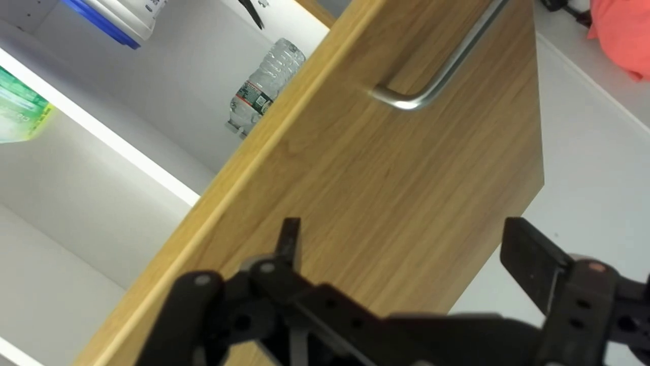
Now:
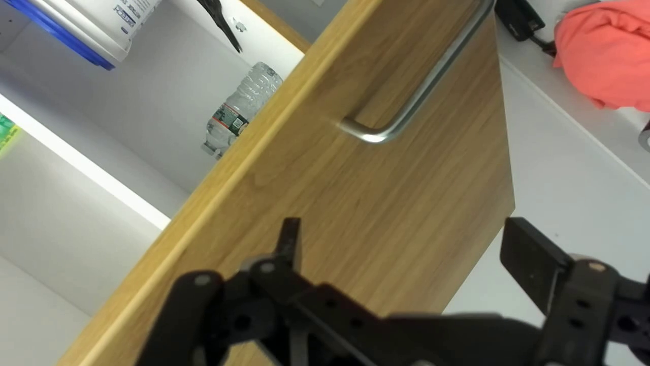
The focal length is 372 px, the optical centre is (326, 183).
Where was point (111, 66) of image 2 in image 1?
[137, 45]
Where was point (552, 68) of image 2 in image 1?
[586, 39]
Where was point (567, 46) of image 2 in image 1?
[604, 15]
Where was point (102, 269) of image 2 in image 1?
[134, 244]
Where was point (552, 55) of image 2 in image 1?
[587, 25]
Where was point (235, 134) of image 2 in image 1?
[259, 111]
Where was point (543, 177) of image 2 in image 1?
[573, 154]
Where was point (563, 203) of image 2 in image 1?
[593, 181]
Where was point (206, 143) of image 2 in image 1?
[230, 121]
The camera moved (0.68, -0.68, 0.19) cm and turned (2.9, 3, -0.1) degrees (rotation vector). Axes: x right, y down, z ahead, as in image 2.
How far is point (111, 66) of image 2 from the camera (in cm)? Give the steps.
Match in image 1: (137, 45)
Lens distortion: small
Without the rotation = (137, 45) rotated by (-2.9, -3, 0.1) degrees = (116, 62)
Shift in x = 116 − 111 = 5 px, too small to triangulate
Depth ≈ 62.7 cm
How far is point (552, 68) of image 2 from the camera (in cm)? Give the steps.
Match in image 1: (586, 39)
Lens distortion: small
Without the rotation = (586, 39) rotated by (-2.9, -3, 0.1) degrees = (554, 65)
Shift in y = 65 − 68 = -3 px, too small to triangulate
Depth ≈ 91.4 cm
